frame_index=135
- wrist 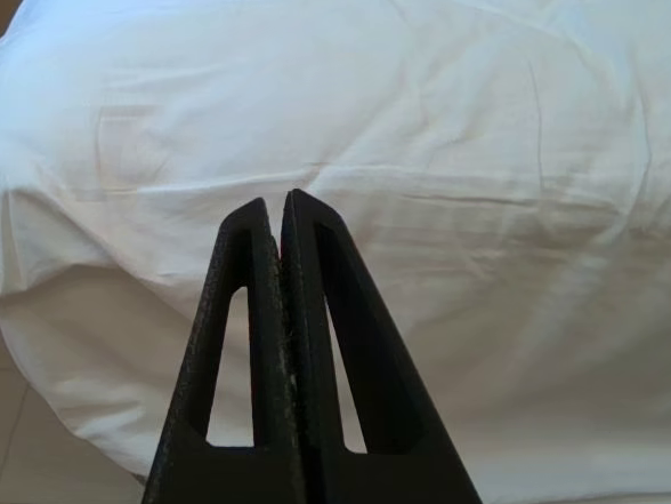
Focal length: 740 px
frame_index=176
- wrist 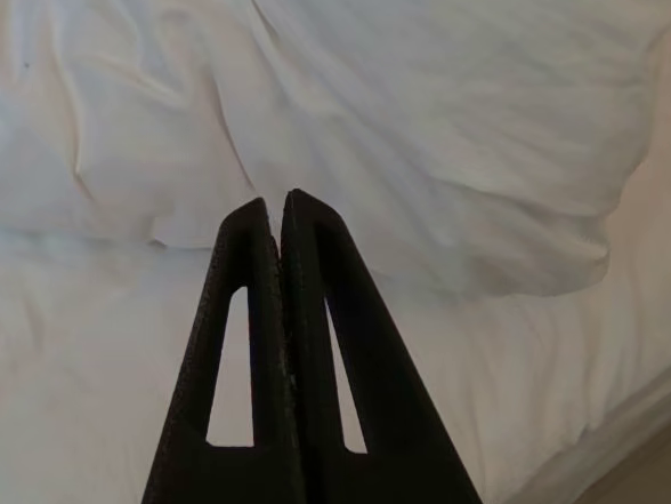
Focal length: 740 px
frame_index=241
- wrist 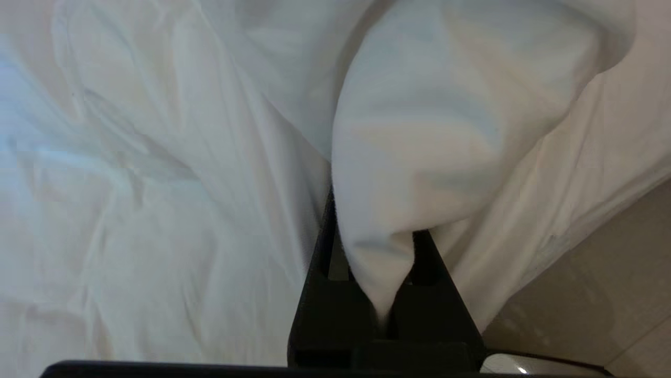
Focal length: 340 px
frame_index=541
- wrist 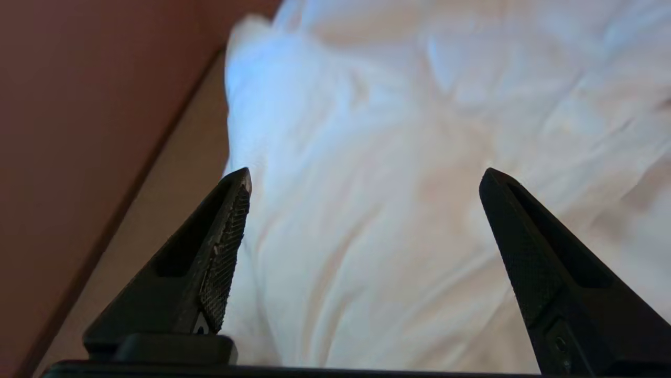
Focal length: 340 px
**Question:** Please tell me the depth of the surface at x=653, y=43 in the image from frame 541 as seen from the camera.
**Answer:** 0.36 m

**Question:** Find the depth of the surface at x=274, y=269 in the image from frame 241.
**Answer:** 0.24 m

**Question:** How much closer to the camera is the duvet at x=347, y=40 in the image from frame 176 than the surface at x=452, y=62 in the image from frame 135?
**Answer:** 0.14 m

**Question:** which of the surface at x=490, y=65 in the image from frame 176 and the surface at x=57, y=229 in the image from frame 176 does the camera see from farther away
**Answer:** the surface at x=57, y=229 in the image from frame 176

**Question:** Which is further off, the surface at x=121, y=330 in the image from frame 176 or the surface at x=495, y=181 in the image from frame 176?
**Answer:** the surface at x=121, y=330 in the image from frame 176

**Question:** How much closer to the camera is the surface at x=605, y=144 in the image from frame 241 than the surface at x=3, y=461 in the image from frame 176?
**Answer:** 0.08 m

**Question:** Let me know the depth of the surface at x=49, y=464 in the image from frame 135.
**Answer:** 0.87 m

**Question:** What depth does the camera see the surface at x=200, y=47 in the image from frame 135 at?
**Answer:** 0.47 m

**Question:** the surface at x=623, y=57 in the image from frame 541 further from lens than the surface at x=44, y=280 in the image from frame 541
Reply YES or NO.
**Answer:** NO

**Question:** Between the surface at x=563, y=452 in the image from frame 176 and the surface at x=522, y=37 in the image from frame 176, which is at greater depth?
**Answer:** the surface at x=563, y=452 in the image from frame 176

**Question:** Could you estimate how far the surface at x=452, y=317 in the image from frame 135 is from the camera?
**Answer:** 0.46 m

